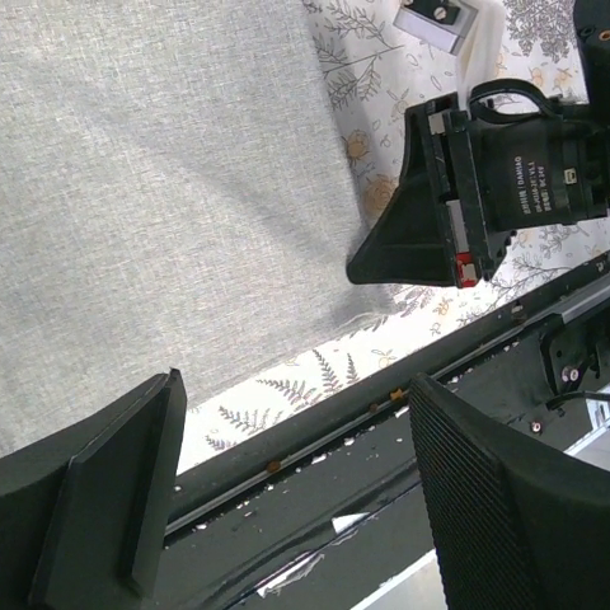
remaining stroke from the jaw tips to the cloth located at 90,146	6.9 in.
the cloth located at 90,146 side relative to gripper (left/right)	Left.
